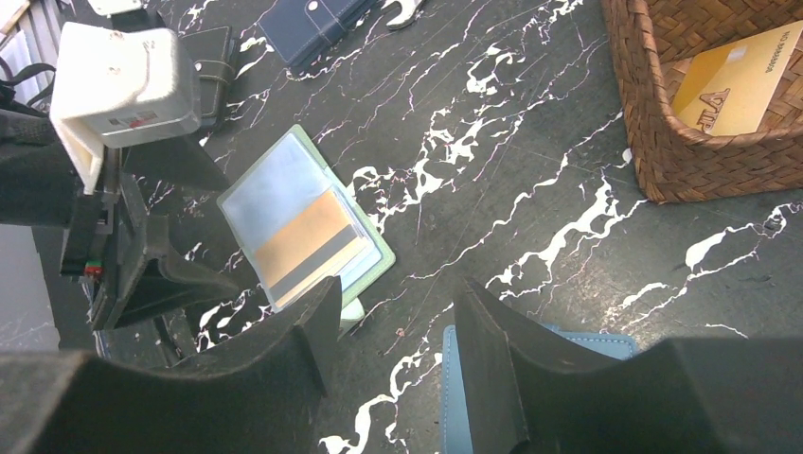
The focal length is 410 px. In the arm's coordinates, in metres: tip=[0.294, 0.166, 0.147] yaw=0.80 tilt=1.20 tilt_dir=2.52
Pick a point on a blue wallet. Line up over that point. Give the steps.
Blue wallet: at (615, 345)
Spot straight below the gripper: (471, 316)
Offset right in the picture ≈ 0.080 m
Offset up in the picture ≈ -0.021 m
Picture right, in the arm's axes = (cos(yaw), sin(yaw)) = (cos(0.80), sin(0.80)) = (0.697, 0.717)
Picture up, in the arm's axes = (-sin(yaw), cos(yaw)) = (-0.717, 0.697)
Move = offset right × picture right + offset up × picture up = 0.080 × (0.697, 0.717) + (-0.021) × (-0.717, 0.697) = (0.071, 0.043) m
Target = tip + move = (0.294, 0.166) + (0.071, 0.043) = (0.365, 0.209) m
Length of the move = √(0.071² + 0.043²) = 0.083 m
Lined up before moving (within 0.02 m)? 0.083 ≥ 0.02, so no
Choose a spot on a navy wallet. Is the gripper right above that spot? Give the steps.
Navy wallet: at (308, 24)
Spot straight below the gripper: (471, 316)
Offset right in the picture ≈ -0.125 m
Offset up in the picture ≈ 0.258 m
Picture right, in the arm's axes = (cos(yaw), sin(yaw)) = (cos(0.80), sin(0.80)) = (0.697, 0.717)
Picture up, in the arm's axes = (-sin(yaw), cos(yaw)) = (-0.717, 0.697)
Move = offset right × picture right + offset up × picture up = -0.125 × (0.697, 0.717) + 0.258 × (-0.717, 0.697) = (-0.272, 0.090) m
Target = tip + move = (0.294, 0.166) + (-0.272, 0.090) = (0.022, 0.256) m
Length of the move = √((-0.272)² + 0.090²) = 0.287 m
Lined up (within 0.02 m)? 0.287 ≥ 0.02, so no
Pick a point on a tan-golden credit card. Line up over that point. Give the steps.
Tan-golden credit card: at (731, 79)
Spot straight below the gripper: (471, 316)
Offset right in the picture ≈ 0.157 m
Offset up in the picture ≈ 0.117 m
Picture right, in the arm's axes = (cos(yaw), sin(yaw)) = (cos(0.80), sin(0.80)) = (0.697, 0.717)
Picture up, in the arm's axes = (-sin(yaw), cos(yaw)) = (-0.717, 0.697)
Move = offset right × picture right + offset up × picture up = 0.157 × (0.697, 0.717) + 0.117 × (-0.717, 0.697) = (0.026, 0.194) m
Target = tip + move = (0.294, 0.166) + (0.026, 0.194) = (0.320, 0.360) m
Length of the move = √(0.026² + 0.194²) = 0.196 m
Lined up before moving (within 0.02 m)? 0.196 ≥ 0.02, so no
